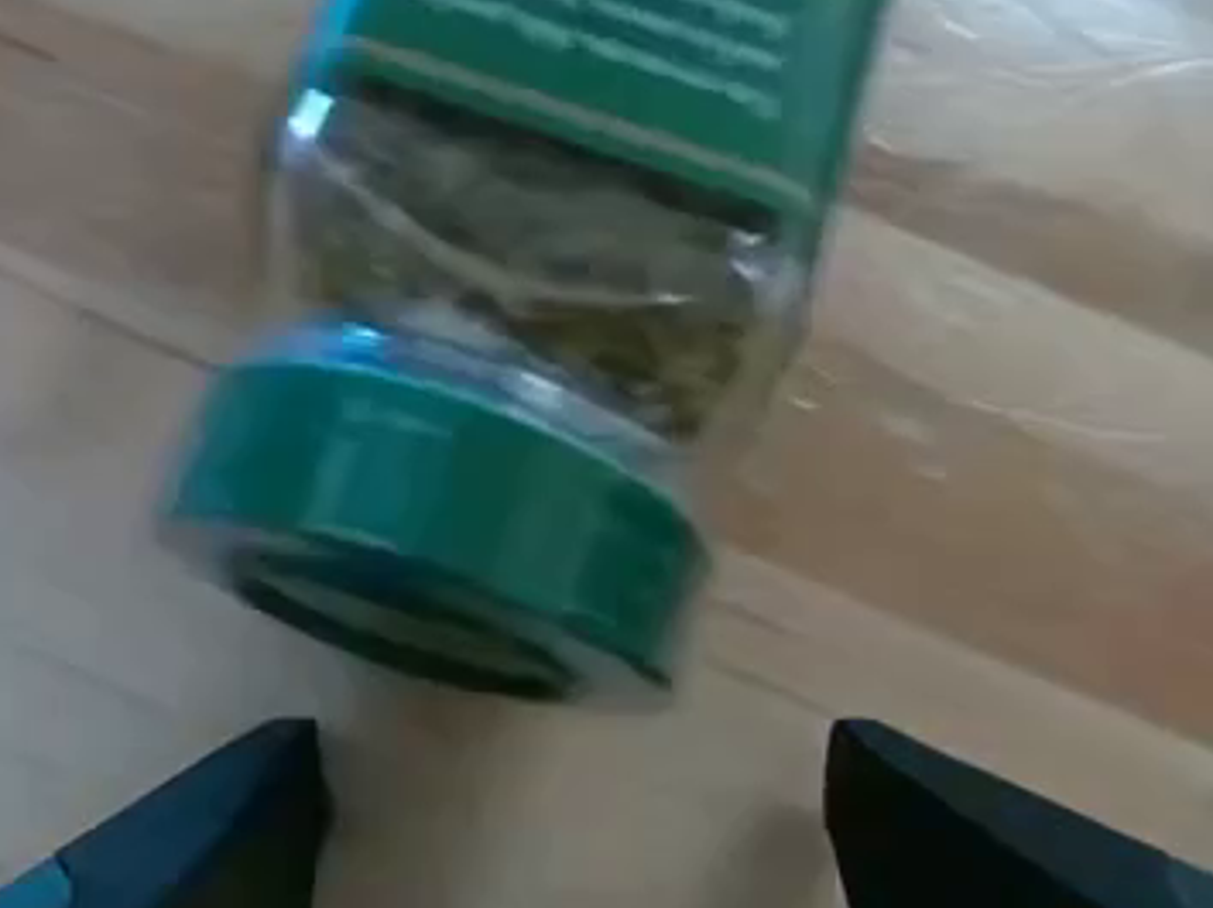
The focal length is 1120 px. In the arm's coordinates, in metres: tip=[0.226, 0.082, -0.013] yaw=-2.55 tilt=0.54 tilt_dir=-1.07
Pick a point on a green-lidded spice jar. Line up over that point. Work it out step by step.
Green-lidded spice jar: at (563, 142)
Going straight down, the gripper lands at: (570, 763)
Error right in the picture ~ -0.006 m
Error up in the picture ~ 0.045 m
Picture right, in the arm's axes = (cos(yaw), sin(yaw)) = (cos(-2.55), sin(-2.55)) = (-0.830, -0.558)
Picture up, in the arm's axes = (-sin(yaw), cos(yaw)) = (0.558, -0.830)
Move = error right * picture right + error up * picture up = -0.006 * (-0.830, -0.558) + 0.045 * (0.558, -0.830) = (0.030, -0.034) m
Goal = tip + move = (0.226, 0.082) + (0.030, -0.034) = (0.256, 0.048) m
Length of the move = sqrt(0.030**2 + (-0.034)**2) = 0.045 m
Already lined up (within 0.02 m)? 0.045 >= 0.02, so no
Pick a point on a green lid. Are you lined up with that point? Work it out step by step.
Green lid: at (426, 529)
Going straight down, the gripper lands at: (570, 763)
Error right in the picture ~ -0.015 m
Error up in the picture ~ 0.015 m
Picture right, in the arm's axes = (cos(yaw), sin(yaw)) = (cos(-2.55), sin(-2.55)) = (-0.830, -0.558)
Picture up, in the arm's axes = (-sin(yaw), cos(yaw)) = (0.558, -0.830)
Move = error right * picture right + error up * picture up = -0.015 * (-0.830, -0.558) + 0.015 * (0.558, -0.830) = (0.021, -0.004) m
Goal = tip + move = (0.226, 0.082) + (0.021, -0.004) = (0.247, 0.078) m
Length of the move = sqrt(0.021**2 + (-0.004)**2) = 0.021 m
Lined up (within 0.02 m)? 0.021 >= 0.02, so no
